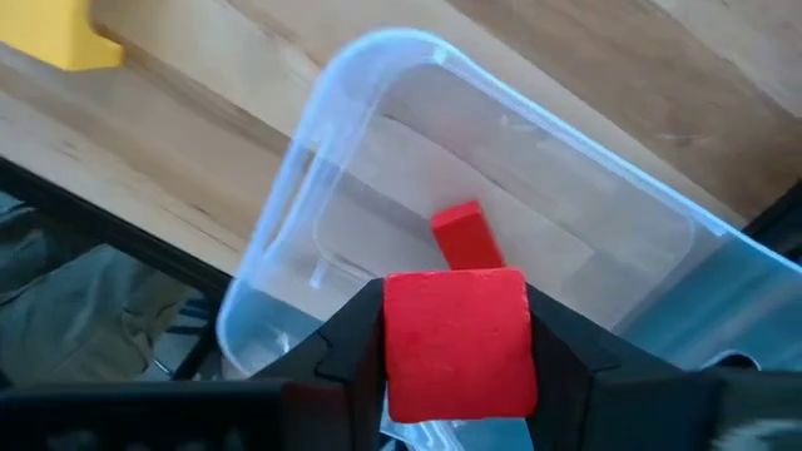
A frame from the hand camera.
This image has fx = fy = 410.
**Is the red block small enough across to fit a 5 cm opening? True or false?**
True

**Give the depth of the red block relative to the camera. [cm] Tell me briefly.**
8.3 cm.

